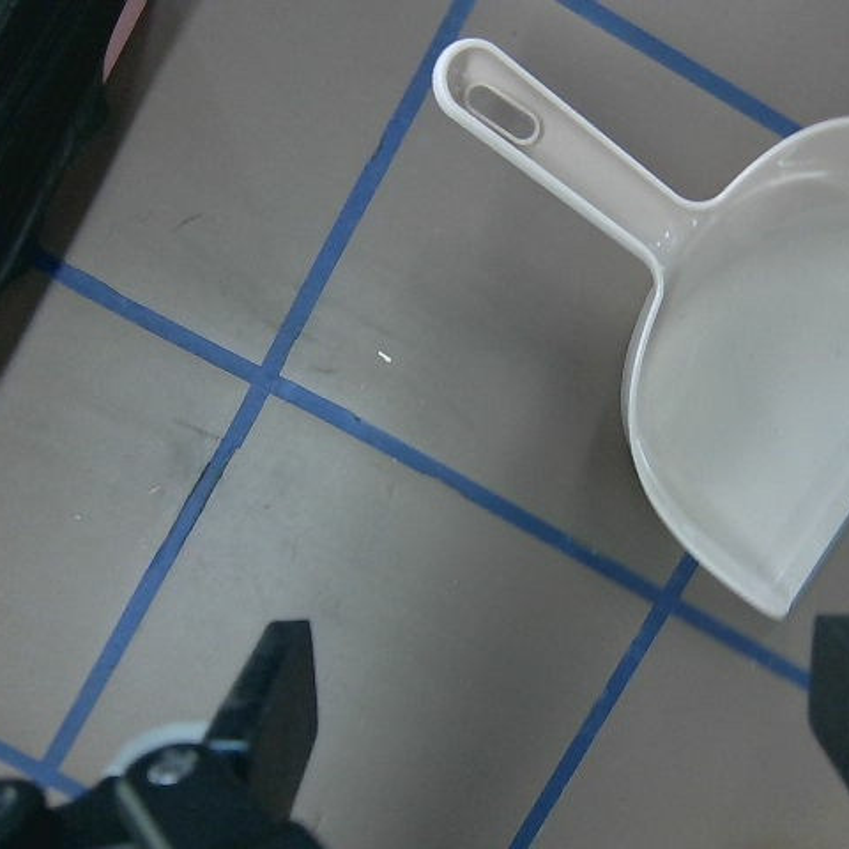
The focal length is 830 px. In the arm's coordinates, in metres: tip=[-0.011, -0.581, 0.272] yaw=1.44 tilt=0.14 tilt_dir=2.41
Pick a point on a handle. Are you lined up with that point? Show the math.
Handle: pixel (481, 89)
Spot straight below the gripper: (496, 449)
Offset right in the image ≈ -0.005 m
Offset up in the image ≈ 0.180 m
Image right, in the arm's axes = (cos(yaw), sin(yaw)) = (cos(1.44), sin(1.44)) = (0.130, 0.991)
Image up, in the arm's axes = (-sin(yaw), cos(yaw)) = (-0.991, 0.130)
Move = offset right · image right + offset up · image up = -0.005 · (0.130, 0.991) + 0.180 · (-0.991, 0.130) = (-0.179, 0.018) m
Goal = tip + move = (-0.011, -0.581) + (-0.179, 0.018) = (-0.190, -0.563) m
Length of the move = √((-0.179)² + 0.018²) = 0.180 m
Lined up (within 0.02 m)? 0.180 ≥ 0.02, so no
